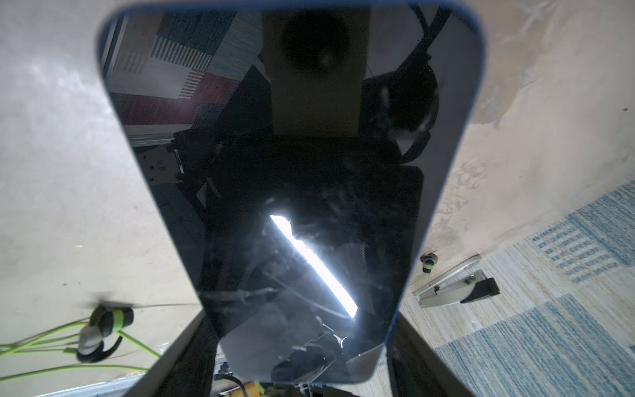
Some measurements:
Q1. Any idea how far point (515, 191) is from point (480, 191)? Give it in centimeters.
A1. ~5.8cm

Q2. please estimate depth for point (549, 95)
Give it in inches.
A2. ~4.9in

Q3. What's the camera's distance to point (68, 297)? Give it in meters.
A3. ~0.122m

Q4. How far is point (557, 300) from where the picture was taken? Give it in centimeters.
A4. ~38.6cm

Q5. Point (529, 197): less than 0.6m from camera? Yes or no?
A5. yes

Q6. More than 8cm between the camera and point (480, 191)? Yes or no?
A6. yes

